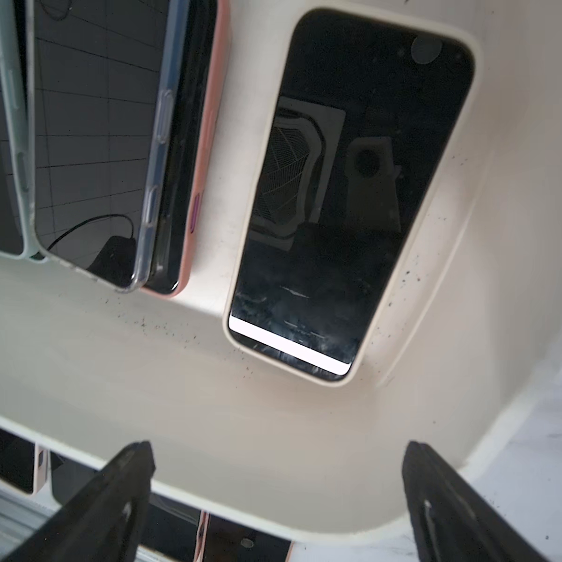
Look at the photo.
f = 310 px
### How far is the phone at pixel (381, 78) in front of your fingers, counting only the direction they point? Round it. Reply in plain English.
The axial distance from the jaws to the phone at pixel (381, 78) is 0.07 meters.

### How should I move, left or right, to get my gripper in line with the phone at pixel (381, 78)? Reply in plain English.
The phone at pixel (381, 78) lies to the gripper's right.

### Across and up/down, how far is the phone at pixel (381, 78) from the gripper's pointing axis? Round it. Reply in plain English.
The alignment correction needed for the phone at pixel (381, 78) in the gripper's own frame is 0.04 meters right and 0.10 meters up.

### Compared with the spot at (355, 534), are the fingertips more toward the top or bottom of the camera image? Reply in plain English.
The fingertips are closer to the top edge than the spot at (355, 534).

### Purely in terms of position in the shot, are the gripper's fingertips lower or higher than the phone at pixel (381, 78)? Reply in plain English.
In the shot, the gripper's fingertips appear lower than the phone at pixel (381, 78).

